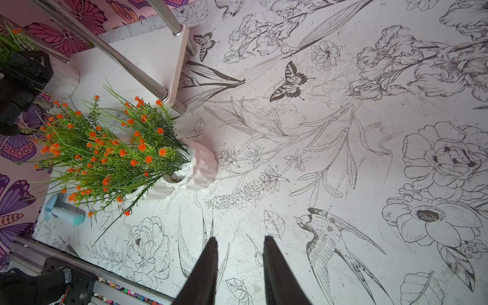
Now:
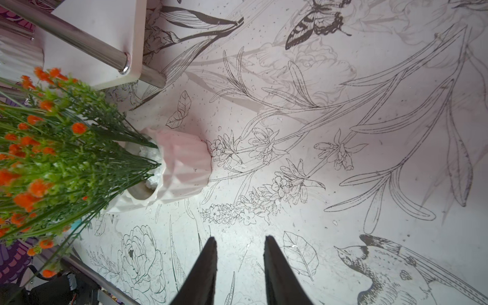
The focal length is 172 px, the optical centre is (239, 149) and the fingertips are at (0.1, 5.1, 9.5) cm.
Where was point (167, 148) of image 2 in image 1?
[196, 150]
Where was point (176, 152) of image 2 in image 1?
[200, 154]
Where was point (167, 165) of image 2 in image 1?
[196, 161]
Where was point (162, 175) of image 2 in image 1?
[192, 167]
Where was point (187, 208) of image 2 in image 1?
[195, 200]
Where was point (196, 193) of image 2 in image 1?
[205, 187]
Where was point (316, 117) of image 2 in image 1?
[285, 141]
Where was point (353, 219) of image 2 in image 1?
[304, 199]
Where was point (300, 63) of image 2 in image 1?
[278, 110]
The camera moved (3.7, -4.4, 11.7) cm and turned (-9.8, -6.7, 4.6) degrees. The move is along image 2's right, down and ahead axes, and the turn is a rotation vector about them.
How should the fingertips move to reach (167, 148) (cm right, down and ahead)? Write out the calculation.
Same point in image 1: (196, 150)
Lens distortion: small
Without the rotation = (196, 150) rotated by (9.8, 6.7, -4.6) degrees = (216, 123)
Shift in x = 216 − 167 = 49 px
Pixels from centre = 216 − 239 = -23 px
Depth = (focal length × move right − pixels from centre × move ahead) ÷ shift = (172 × 3.7 − (-23) × 11.7) ÷ 49 = (636.4 − (-269.1)) ÷ 49 = 905.5 ÷ 49 = 18.5 cm
Right of the camera = (x − centre x) × depth ÷ focal length = (167 − 239) × 18.5 ÷ 172 = -7.7 cm
Down from the camera = (y − centre y) × depth ÷ focal length = (148 − 149) × 18.5 ÷ 172 = -0.1 cm
From the fingertips = (right, down, depth) − fingertips = (-7.7, -0.1, 18.5) − (0.1, 5.1, 9.5) = (-7.8, -5.2, 9.0) cm
Is that point where the fingertips would close? no
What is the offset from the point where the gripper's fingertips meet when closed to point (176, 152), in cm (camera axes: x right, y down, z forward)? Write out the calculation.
Same point in image 1: (200, 154)
Lens distortion: small
Without the rotation = (200, 154) rotated by (9.8, 6.7, -4.6) degrees = (220, 127)
Shift in x = 220 − 176 = 44 px
Pixels from centre = 220 − 239 = -19 px
Depth = (focal length × move right − pixels from centre × move ahead) ÷ shift = (172 × 3.7 − (-19) × 11.7) ÷ 44 = (636.4 − (-222.3)) ÷ 44 = 858.7 ÷ 44 = 19.5 cm
Right of the camera = (x − centre x) × depth ÷ focal length = (176 − 239) × 19.5 ÷ 172 = -7.1 cm
Down from the camera = (y − centre y) × depth ÷ focal length = (152 − 149) × 19.5 ÷ 172 = 0.3 cm
From the fingertips = (right, down, depth) − fingertips = (-7.1, 0.3, 19.5) − (0.1, 5.1, 9.5) = (-7.2, -4.8, 10.0) cm
Is that point where the fingertips would close? no
